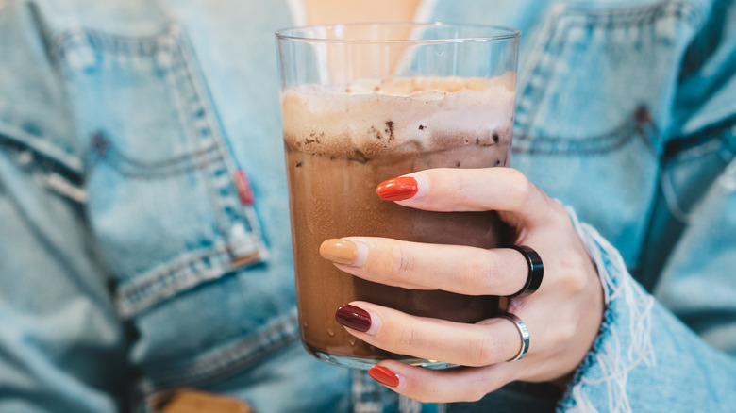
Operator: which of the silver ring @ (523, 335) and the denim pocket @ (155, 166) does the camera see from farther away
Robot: denim pocket
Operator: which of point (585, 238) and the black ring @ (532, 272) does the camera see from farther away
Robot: point (585, 238)
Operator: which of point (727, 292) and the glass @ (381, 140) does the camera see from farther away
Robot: point (727, 292)
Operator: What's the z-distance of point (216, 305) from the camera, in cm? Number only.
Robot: 43.3
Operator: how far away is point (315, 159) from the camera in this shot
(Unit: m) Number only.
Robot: 0.278
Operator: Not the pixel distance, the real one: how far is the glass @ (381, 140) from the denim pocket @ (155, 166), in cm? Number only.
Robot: 20.9
